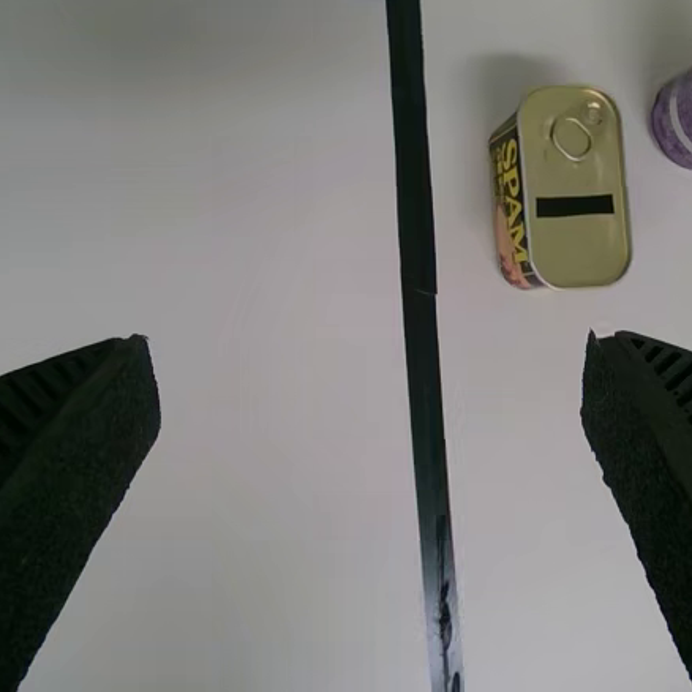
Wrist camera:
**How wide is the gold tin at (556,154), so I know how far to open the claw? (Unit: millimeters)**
I'd say 65 millimeters.

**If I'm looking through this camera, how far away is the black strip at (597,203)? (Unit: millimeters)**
Roughly 312 millimeters.

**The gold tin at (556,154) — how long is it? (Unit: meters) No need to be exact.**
I'd say 0.10 meters.

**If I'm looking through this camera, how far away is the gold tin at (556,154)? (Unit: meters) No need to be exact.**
Its depth is about 0.31 meters.

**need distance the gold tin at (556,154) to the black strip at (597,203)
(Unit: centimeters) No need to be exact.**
They're about 3 centimeters apart.

